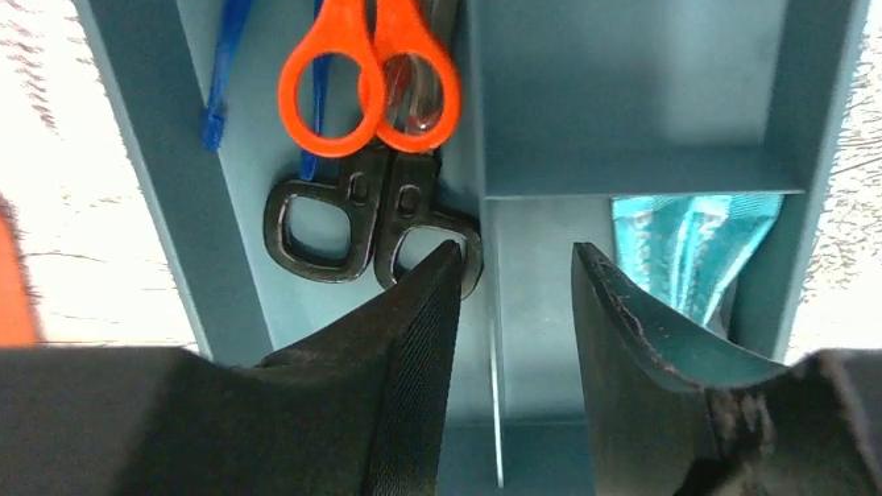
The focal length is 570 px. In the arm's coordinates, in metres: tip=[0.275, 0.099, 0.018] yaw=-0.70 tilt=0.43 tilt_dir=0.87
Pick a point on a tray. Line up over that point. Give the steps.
Tray: at (659, 48)
Spot straight below the gripper: (517, 224)
Error right in the image ≈ 0.036 m
Error up in the image ≈ 0.050 m
Image right, in the arm's axes = (cos(yaw), sin(yaw)) = (cos(-0.70), sin(-0.70)) = (0.765, -0.644)
Image up, in the arm's axes = (-sin(yaw), cos(yaw)) = (0.644, 0.765)
Move = error right × image right + error up × image up = 0.036 × (0.765, -0.644) + 0.050 × (0.644, 0.765) = (0.060, 0.015) m
Goal = tip + move = (0.275, 0.099) + (0.060, 0.015) = (0.335, 0.114) m
Length of the move = √(0.060² + 0.015²) = 0.062 m
Lined up already (within 0.02 m)? 0.062 ≥ 0.02, so no
